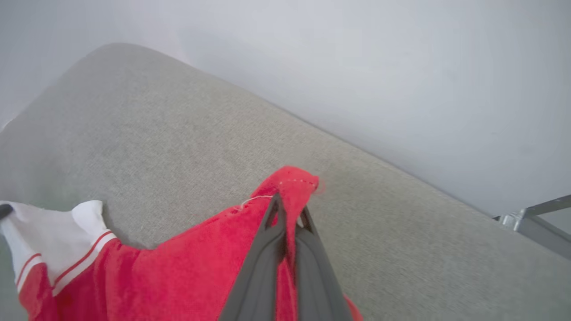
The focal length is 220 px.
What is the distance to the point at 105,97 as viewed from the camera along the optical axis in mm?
338

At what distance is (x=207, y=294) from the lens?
0.604 ft

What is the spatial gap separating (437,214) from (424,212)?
0.047 ft

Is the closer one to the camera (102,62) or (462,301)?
(462,301)

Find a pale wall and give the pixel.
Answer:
[401,67]

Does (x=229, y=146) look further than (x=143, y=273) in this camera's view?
Yes

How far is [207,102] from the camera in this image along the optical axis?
31.5 centimetres

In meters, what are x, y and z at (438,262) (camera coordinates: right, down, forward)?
(0.152, 0.102, 0.213)

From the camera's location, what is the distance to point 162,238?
0.233 metres

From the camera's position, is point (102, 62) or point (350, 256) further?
point (102, 62)

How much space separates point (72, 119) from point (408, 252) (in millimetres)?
490

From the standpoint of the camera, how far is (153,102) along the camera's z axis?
323mm

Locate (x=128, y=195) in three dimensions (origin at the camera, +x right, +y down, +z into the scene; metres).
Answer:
(-0.186, 0.043, 0.257)

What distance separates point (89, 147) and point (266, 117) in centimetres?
25.0

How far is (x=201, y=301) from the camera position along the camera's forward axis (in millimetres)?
184

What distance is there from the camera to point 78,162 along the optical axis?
28.7 centimetres

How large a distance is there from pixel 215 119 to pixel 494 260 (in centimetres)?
35.9

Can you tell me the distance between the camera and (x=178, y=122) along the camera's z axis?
30.2 cm
